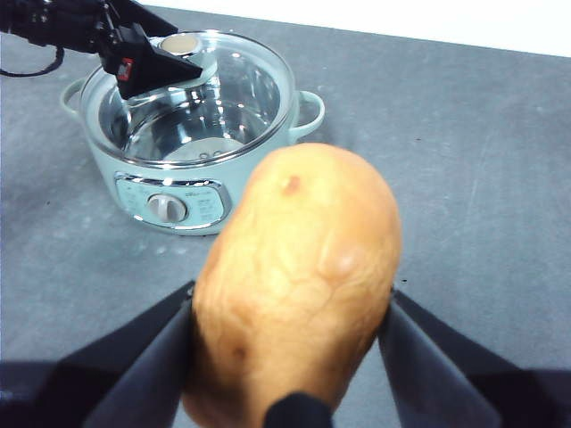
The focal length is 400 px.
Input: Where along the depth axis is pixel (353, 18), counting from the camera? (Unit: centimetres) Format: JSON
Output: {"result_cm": 76.8}
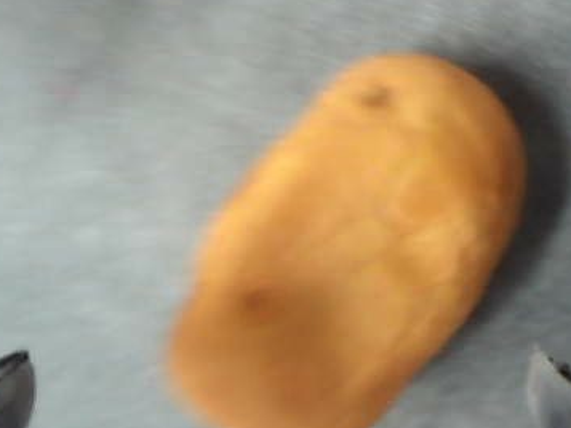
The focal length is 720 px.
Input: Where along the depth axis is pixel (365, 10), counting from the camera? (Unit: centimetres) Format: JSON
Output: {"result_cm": 19.4}
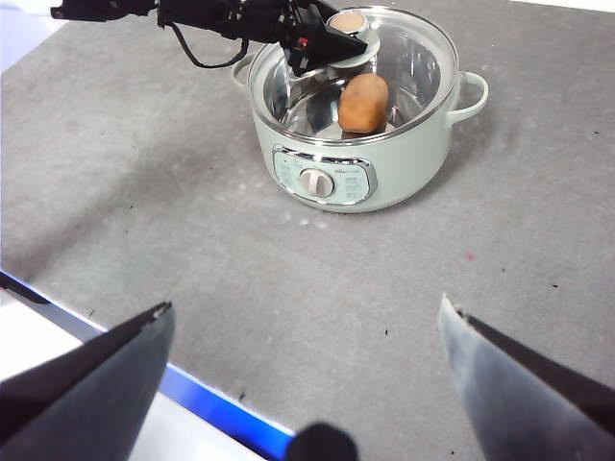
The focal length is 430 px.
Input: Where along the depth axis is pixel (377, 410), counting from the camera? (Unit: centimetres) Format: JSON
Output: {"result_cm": 41.4}
